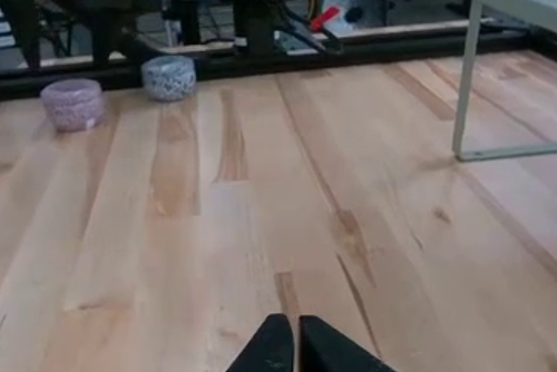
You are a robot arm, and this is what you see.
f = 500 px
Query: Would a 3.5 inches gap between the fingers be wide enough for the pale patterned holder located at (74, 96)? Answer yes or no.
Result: Yes
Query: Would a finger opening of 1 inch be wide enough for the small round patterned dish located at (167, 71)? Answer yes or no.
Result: No
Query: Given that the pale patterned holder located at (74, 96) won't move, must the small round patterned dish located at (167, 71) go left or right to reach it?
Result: Left
